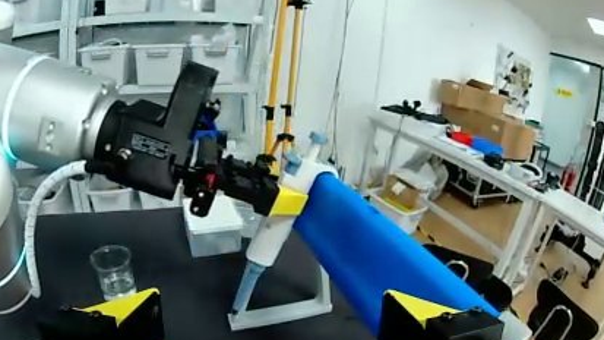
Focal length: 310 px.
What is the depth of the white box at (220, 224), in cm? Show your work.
True size ≈ 10.7 cm
Edges: (187, 229), (242, 222)
Size in the image = √((242 - 187)² + (229 - 222)²) = 55 px
Depth = focal length × true size / size in the image = 310 × 10.7 / 55 = 60.3 cm
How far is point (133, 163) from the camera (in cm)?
23.0
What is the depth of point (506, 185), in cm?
131.9
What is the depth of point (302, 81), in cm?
242.2
